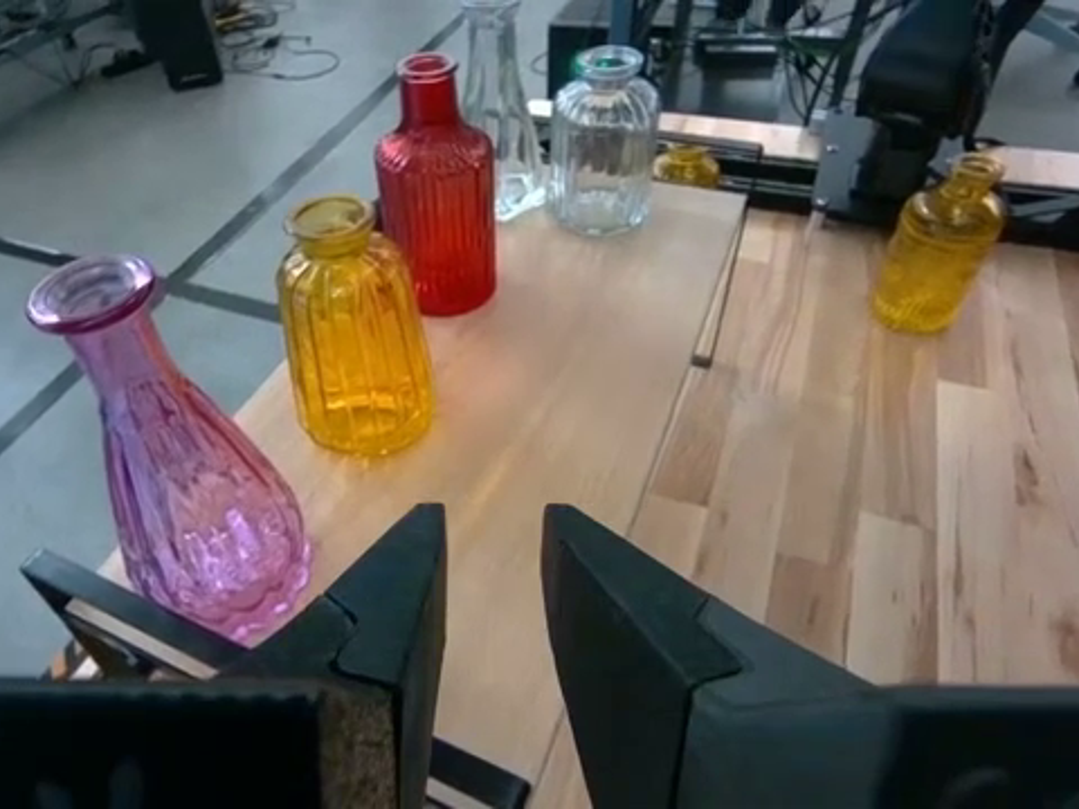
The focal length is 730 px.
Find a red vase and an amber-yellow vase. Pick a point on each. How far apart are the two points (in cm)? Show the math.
Red vase: pixel (434, 153), depth ~ 34.2 cm
Amber-yellow vase: pixel (358, 362), depth ~ 30.4 cm
Gap in the image plane ~ 10.6 cm
Depth gap = 34.2 - 30.4 = 3.8 cm
Straight-line distance = sqrt(gap in the image plane**2 + depth gap**2) = sqrt(10.6**2 + 3.8**2) = 11.3 cm
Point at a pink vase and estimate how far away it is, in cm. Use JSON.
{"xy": [203, 504], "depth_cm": 23.9}
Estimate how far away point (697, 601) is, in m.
0.074
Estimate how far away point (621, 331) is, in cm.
38.2
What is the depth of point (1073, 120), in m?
2.548
